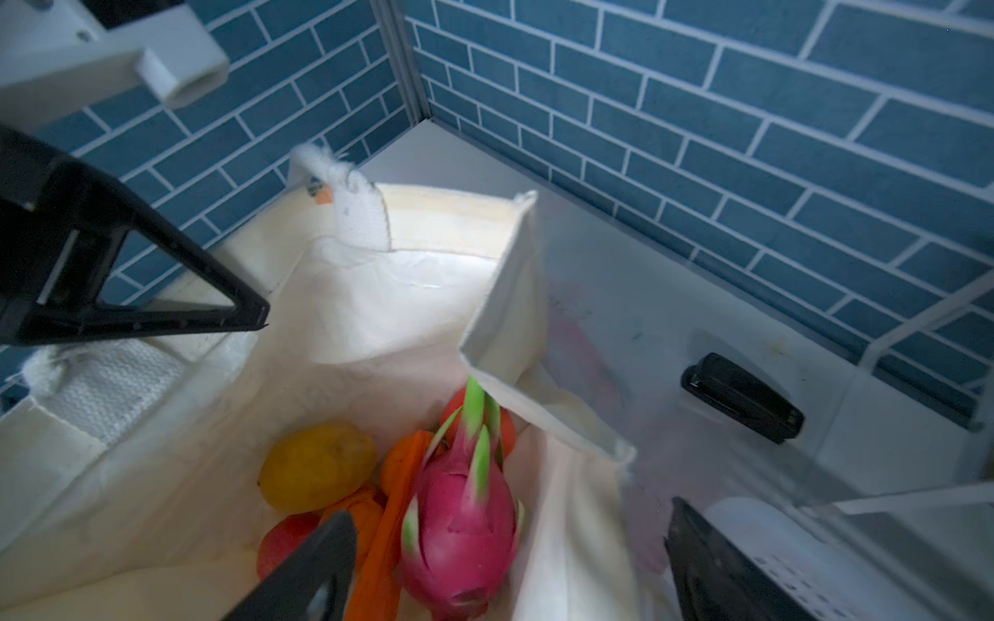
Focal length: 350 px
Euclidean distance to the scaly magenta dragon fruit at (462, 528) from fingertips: 0.159 metres
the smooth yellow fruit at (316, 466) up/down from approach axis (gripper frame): down by 0.127 metres
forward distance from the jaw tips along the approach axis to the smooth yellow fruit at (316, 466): 0.137 metres
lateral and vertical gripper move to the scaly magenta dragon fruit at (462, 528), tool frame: left by 0.026 metres, then down by 0.129 metres
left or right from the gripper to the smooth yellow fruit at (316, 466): left
